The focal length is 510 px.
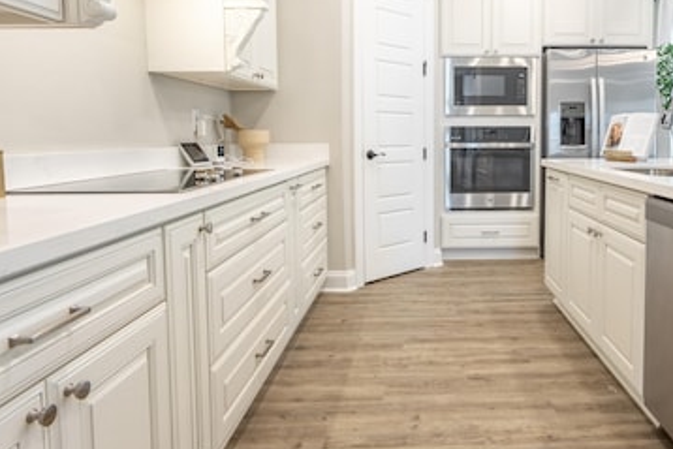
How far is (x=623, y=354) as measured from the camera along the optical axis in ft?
6.15

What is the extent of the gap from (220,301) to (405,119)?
8.21 feet

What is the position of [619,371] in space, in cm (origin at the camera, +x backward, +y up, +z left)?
(-193, -60, -115)

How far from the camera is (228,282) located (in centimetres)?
167

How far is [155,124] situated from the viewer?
2561mm

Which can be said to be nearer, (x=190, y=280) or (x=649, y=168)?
(x=190, y=280)

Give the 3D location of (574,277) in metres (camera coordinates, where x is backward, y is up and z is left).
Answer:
(-2.48, -0.28, -1.24)

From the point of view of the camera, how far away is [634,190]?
1.70 meters

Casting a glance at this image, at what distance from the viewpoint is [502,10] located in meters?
3.98

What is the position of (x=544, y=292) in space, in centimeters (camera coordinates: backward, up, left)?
(-331, -46, -143)

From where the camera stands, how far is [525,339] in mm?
2588

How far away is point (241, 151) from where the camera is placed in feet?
11.4

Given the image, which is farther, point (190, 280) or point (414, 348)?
point (414, 348)

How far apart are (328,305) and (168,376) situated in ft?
6.66

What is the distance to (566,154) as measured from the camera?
398 cm

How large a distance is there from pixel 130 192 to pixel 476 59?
3247mm

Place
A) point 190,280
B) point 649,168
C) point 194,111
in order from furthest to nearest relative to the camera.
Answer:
point 194,111
point 649,168
point 190,280

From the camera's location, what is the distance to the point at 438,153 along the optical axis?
13.7 ft

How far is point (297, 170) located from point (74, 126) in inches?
36.3

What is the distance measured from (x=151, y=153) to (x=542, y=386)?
2.02m

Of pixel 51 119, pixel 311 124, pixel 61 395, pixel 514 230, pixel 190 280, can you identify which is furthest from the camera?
pixel 514 230

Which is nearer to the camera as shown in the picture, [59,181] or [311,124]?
[59,181]

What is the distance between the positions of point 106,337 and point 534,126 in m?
3.74
